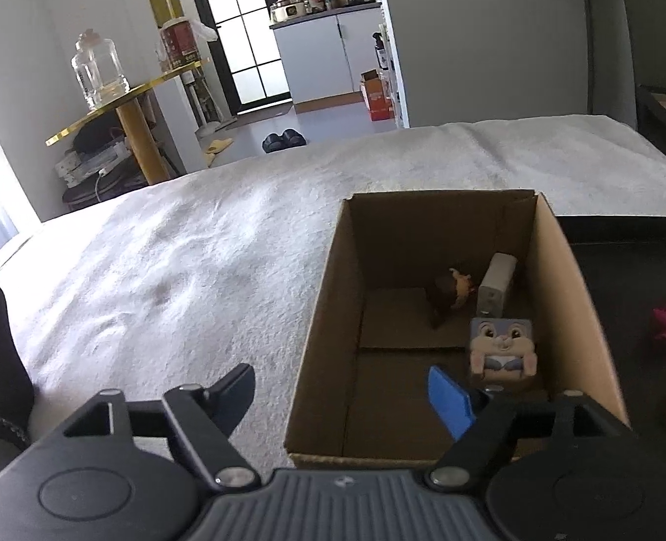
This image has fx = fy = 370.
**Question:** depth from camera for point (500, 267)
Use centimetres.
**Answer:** Approx. 25.3 centimetres.

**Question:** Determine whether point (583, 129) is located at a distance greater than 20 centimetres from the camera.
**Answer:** Yes.

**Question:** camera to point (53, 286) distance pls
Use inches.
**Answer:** Approx. 20.9 inches.

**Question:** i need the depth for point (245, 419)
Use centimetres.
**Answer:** Approx. 25.0 centimetres.

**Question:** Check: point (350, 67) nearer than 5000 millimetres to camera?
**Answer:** Yes.

